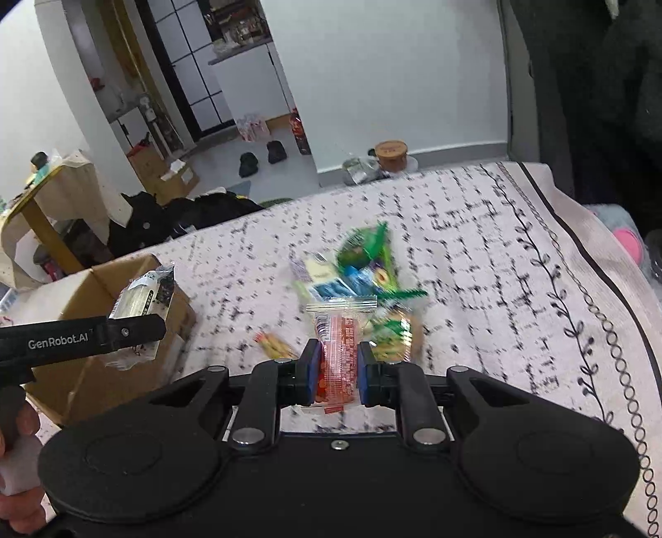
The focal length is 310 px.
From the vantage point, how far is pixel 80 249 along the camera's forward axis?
120.2 cm

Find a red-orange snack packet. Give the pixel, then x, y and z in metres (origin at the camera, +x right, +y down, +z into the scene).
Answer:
[336,351], at (-0.002, 0.034, 0.132)

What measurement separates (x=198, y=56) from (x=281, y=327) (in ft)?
10.275

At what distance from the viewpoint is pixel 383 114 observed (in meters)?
1.171

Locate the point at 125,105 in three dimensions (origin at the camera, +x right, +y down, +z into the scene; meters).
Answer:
(-2.026, -1.591, 2.074)

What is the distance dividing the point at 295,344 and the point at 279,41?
1190mm

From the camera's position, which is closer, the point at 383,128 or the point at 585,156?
the point at 585,156

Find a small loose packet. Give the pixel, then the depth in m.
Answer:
(274, 345), 0.259 m

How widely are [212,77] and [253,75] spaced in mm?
757

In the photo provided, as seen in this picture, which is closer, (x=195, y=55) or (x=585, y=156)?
(x=585, y=156)

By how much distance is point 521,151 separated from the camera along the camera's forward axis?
1.102 metres

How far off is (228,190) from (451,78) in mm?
1315

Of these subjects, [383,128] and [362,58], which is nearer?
[362,58]

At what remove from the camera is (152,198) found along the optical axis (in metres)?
1.358

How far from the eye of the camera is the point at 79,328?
105 mm

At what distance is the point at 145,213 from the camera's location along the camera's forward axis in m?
1.296

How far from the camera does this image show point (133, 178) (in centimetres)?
152.3

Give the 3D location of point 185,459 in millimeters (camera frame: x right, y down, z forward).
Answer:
(-29, 35, 45)

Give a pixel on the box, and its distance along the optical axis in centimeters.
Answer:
(83, 298), 30.7 centimeters

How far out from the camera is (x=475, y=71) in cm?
99.0
